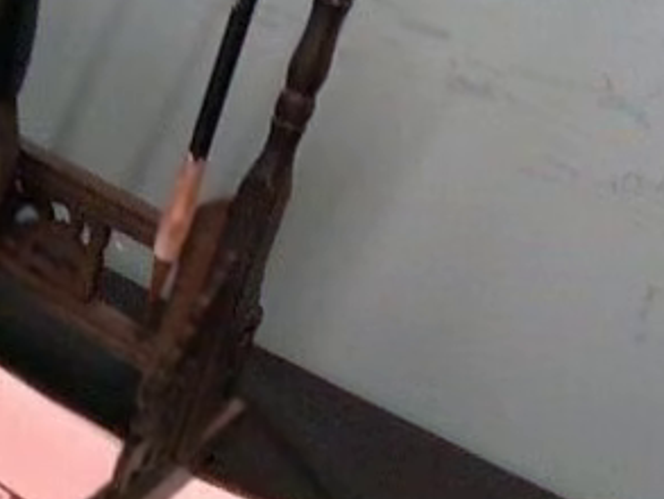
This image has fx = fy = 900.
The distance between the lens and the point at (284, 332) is 17.6 inches.
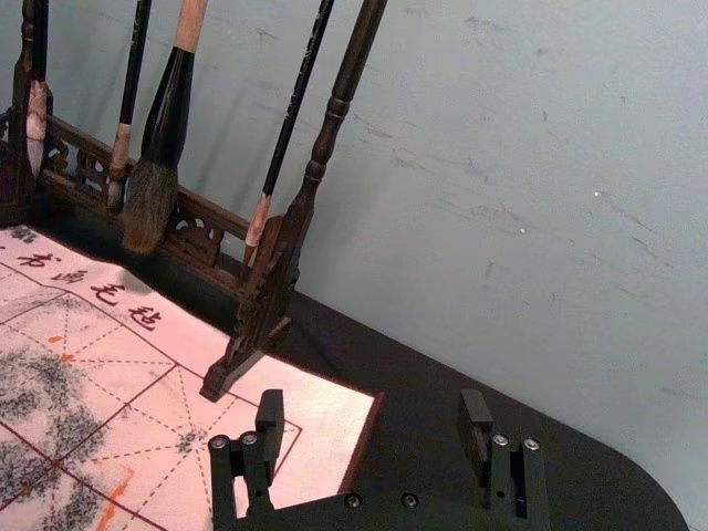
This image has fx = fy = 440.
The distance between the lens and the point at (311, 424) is 11.9 inches.
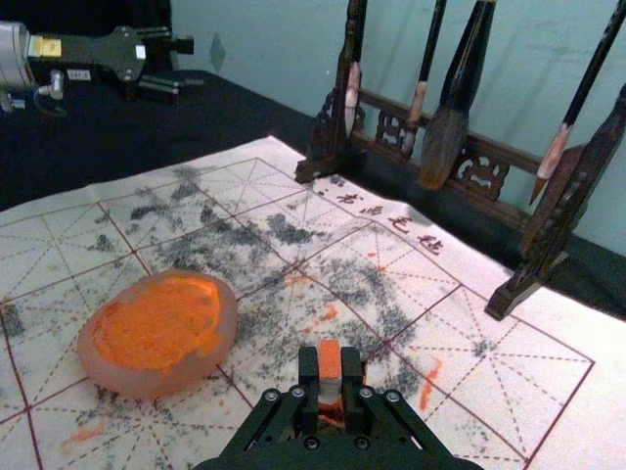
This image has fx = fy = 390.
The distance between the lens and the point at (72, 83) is 14.1 inches.
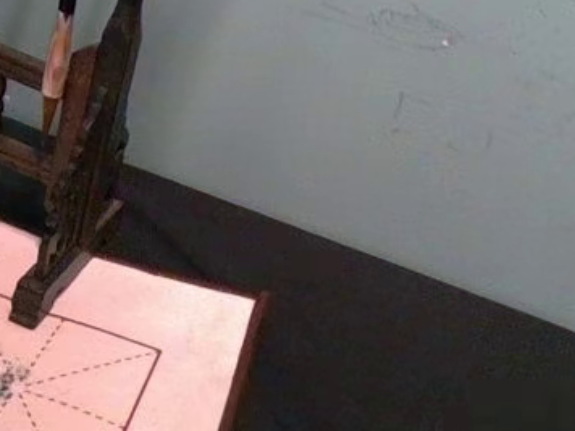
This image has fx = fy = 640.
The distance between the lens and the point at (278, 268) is 15.7 inches.
